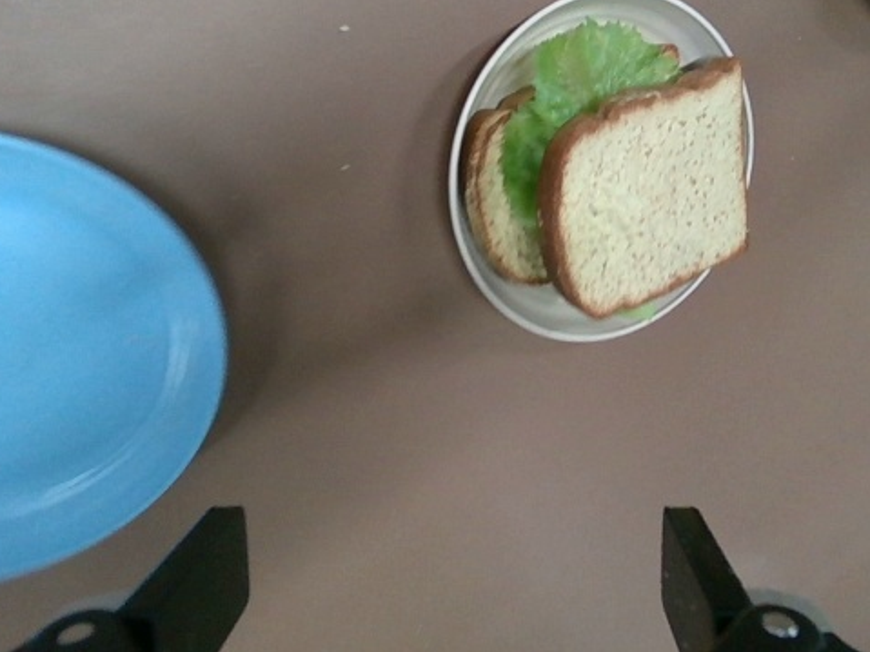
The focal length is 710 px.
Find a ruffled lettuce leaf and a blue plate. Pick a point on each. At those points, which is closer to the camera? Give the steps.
Ruffled lettuce leaf: pixel (594, 60), depth ≈ 36.3 cm
Blue plate: pixel (69, 324), depth ≈ 31.3 cm
Depths: 31.3 < 36.3
Closer to the camera: blue plate
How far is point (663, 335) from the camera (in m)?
0.478
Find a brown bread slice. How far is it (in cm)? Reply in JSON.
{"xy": [643, 175], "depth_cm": 36.1}
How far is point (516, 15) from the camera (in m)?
0.376
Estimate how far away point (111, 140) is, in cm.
30.9
